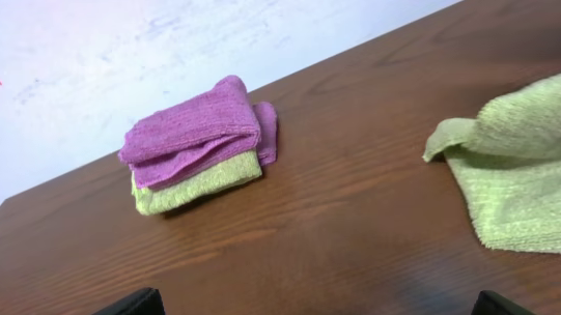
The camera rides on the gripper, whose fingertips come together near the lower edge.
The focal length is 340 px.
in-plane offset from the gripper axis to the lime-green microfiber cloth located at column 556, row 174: right: 18.5 cm / down: 3.1 cm
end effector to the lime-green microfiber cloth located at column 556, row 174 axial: 16.2 cm
